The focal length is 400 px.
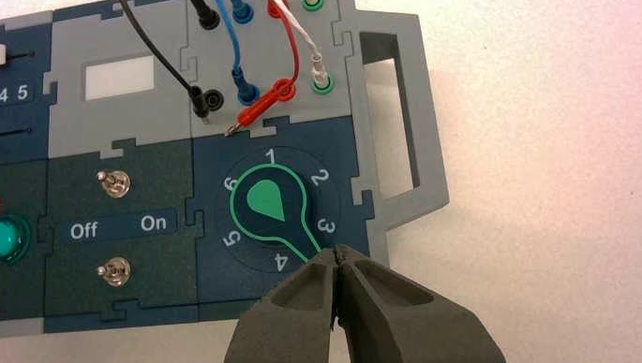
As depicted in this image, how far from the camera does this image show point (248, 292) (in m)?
0.217

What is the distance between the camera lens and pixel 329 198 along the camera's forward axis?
222 mm

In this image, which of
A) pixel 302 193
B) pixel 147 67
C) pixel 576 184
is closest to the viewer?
pixel 302 193

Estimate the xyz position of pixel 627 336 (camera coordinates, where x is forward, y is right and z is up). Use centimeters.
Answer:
(26.6, 20.5, -10.4)

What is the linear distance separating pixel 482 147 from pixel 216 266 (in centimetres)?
21.0

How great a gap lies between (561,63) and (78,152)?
0.349 m

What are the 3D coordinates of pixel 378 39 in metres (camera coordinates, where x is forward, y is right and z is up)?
(0.245, 0.035, 0.086)

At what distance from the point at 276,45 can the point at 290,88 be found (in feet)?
0.109

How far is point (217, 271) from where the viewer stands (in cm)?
22.1

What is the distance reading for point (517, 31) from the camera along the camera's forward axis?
316 millimetres

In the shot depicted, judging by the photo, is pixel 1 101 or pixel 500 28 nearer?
pixel 1 101

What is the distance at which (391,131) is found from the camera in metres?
0.304

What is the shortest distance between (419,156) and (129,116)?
7.05 inches

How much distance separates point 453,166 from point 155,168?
0.209m

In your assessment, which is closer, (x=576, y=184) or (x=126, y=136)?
(x=126, y=136)

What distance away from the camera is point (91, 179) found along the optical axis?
243mm

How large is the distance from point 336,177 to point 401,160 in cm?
9.1

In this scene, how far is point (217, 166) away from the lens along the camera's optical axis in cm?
23.5

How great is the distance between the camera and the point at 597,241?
0.280 metres

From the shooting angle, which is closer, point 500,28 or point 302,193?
point 302,193

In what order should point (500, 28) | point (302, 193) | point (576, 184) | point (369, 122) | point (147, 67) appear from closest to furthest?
1. point (302, 193)
2. point (369, 122)
3. point (147, 67)
4. point (576, 184)
5. point (500, 28)

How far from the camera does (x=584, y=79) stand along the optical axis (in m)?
0.302

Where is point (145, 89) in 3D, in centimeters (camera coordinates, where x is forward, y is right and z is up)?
(25.2, -11.2, 5.9)
